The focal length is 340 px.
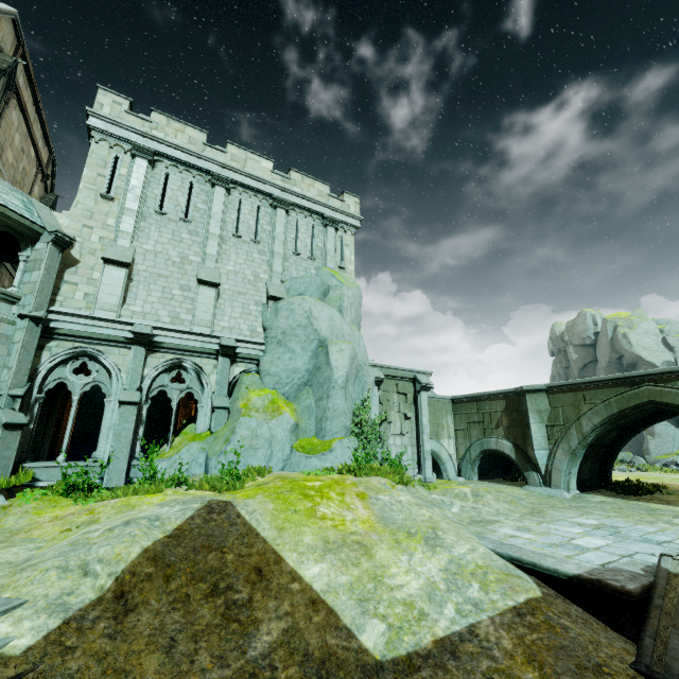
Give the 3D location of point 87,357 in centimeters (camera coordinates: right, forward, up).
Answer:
(-929, 1252, -65)

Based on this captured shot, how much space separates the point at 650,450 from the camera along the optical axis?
3384 cm

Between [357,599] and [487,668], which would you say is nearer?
[487,668]

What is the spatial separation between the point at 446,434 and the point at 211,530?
1646cm

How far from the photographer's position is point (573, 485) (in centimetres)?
1511

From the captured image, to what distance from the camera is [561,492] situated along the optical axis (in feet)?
49.1

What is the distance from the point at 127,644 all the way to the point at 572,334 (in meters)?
59.6

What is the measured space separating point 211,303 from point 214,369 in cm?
286

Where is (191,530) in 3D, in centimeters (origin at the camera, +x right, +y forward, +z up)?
(-291, 667, -376)

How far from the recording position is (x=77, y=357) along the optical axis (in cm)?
1237

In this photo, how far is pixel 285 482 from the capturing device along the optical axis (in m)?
10.0

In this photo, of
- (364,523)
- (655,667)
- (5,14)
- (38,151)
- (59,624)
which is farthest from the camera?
(38,151)

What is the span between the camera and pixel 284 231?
60.0ft

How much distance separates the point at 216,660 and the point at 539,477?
16177 millimetres

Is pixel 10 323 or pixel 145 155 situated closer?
pixel 10 323

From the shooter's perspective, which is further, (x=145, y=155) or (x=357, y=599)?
(x=145, y=155)

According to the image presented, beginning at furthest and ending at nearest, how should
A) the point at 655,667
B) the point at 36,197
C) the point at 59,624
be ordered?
the point at 36,197 → the point at 655,667 → the point at 59,624

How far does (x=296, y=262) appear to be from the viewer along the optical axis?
1831 cm

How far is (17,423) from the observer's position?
33.8 feet

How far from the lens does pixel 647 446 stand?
34.2 meters

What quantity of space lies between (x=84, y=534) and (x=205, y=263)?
447 inches

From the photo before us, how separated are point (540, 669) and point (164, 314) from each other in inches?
579

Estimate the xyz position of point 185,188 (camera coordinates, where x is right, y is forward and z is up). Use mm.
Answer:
(-7339, 16141, 7188)
